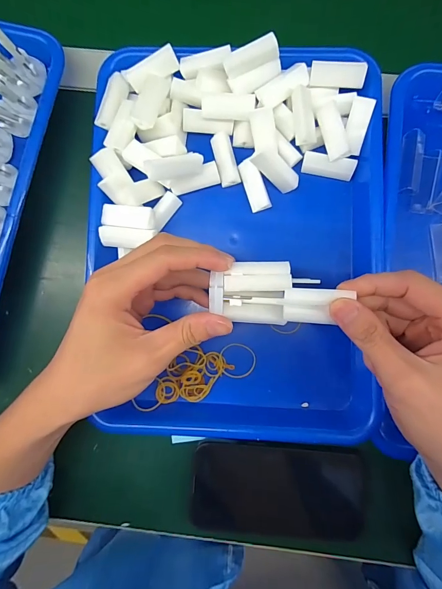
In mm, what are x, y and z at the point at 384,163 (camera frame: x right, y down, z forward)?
(138, -111, 268)

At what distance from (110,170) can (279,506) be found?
0.429 metres

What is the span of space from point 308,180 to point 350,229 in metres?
0.059

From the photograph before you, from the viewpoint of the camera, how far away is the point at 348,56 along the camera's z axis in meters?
0.264

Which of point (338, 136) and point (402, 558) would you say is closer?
point (338, 136)

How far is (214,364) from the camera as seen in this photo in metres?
0.298

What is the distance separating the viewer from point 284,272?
0.730 ft

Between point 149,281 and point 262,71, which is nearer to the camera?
point 149,281

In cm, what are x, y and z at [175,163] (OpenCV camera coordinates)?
(-3.7, -10.8, 26.8)

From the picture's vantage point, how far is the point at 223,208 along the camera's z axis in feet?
0.986

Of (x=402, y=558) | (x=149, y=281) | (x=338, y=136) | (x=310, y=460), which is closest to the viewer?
(x=149, y=281)

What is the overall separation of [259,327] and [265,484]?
0.261 meters

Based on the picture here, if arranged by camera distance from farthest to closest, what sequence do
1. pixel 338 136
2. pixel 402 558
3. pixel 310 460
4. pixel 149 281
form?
pixel 310 460 → pixel 402 558 → pixel 338 136 → pixel 149 281

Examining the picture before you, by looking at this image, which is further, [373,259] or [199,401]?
[199,401]

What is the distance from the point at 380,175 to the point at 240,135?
125 mm

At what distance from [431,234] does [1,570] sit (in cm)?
44.4

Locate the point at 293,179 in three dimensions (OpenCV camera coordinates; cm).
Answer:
(6.4, -10.1, 28.4)

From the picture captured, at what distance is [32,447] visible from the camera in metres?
0.243

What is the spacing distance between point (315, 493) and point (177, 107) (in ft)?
1.605

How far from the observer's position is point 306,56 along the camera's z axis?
0.879 ft

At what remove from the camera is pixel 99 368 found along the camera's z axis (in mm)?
216

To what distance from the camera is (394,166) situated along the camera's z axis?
266 millimetres

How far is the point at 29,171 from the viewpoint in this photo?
0.962 feet
